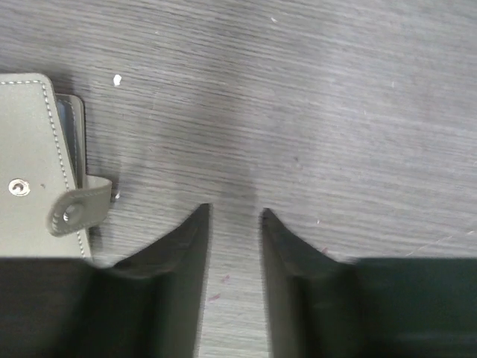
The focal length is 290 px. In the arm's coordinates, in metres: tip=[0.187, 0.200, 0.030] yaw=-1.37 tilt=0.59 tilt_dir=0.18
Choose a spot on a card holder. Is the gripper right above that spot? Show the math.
Card holder: pixel (33, 192)
Going straight down, the gripper lands at: (234, 201)
Gap right in the picture ≈ -0.096 m
Gap up in the picture ≈ 0.013 m
Picture right, in the arm's axes = (cos(yaw), sin(yaw)) = (cos(-1.37), sin(-1.37)) = (0.199, -0.980)
Picture up, in the arm's axes = (-sin(yaw), cos(yaw)) = (0.980, 0.199)
Move = gap right · picture right + gap up · picture up = -0.096 · (0.199, -0.980) + 0.013 · (0.980, 0.199) = (-0.006, 0.097) m
Target = tip + move = (0.187, 0.200) + (-0.006, 0.097) = (0.181, 0.297) m
Distance to move = √((-0.006)² + 0.097²) = 0.097 m
Lined up (within 0.02 m)? 0.097 ≥ 0.02, so no
